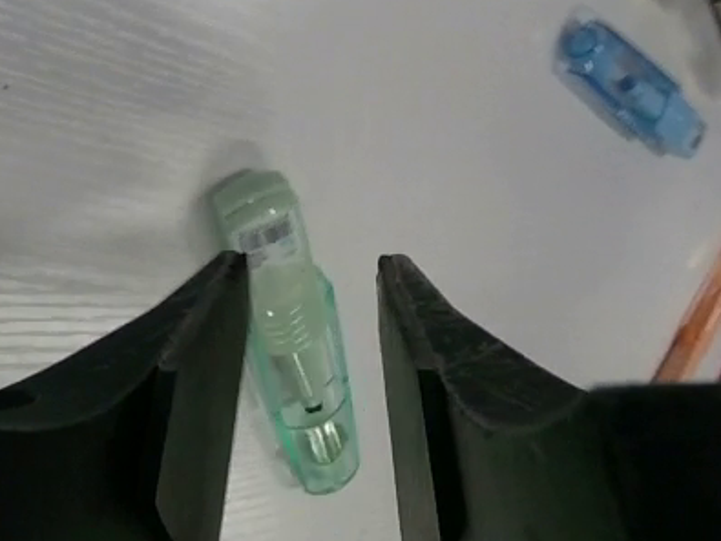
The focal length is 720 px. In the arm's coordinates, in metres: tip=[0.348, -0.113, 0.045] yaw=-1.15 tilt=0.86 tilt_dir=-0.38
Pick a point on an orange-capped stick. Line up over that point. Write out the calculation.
Orange-capped stick: at (712, 300)
Going straight down, the gripper lands at: (224, 219)
Gap right in the image ≈ 0.321 m
Gap up in the image ≈ -0.136 m
Image right, in the arm's axes = (cos(yaw), sin(yaw)) = (cos(-1.15), sin(-1.15)) = (0.408, -0.913)
Image up, in the arm's axes = (-sin(yaw), cos(yaw)) = (0.913, 0.408)
Move = gap right × image right + gap up × image up = 0.321 × (0.408, -0.913) + (-0.136) × (0.913, 0.408) = (0.007, -0.349) m
Goal = tip + move = (0.348, -0.113) + (0.007, -0.349) = (0.355, -0.462) m
Distance to move = √(0.007² + (-0.349)²) = 0.349 m
Lined up before the move (within 0.02 m)? 0.349 ≥ 0.02, so no
